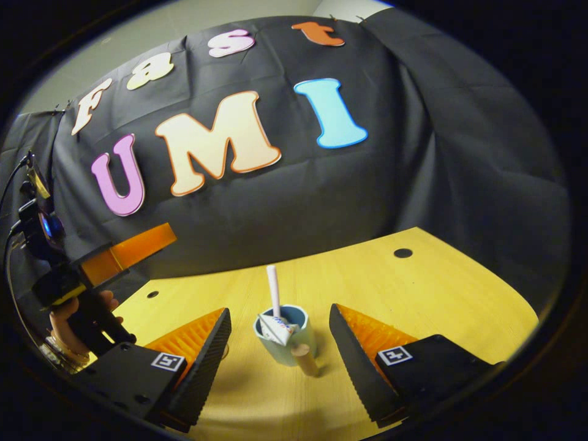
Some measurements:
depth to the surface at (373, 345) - 7.9 centimetres
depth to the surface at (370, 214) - 64.7 centimetres
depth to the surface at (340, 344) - 10.2 centimetres
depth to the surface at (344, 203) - 63.0 centimetres
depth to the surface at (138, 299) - 51.3 centimetres
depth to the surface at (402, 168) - 60.8 centimetres
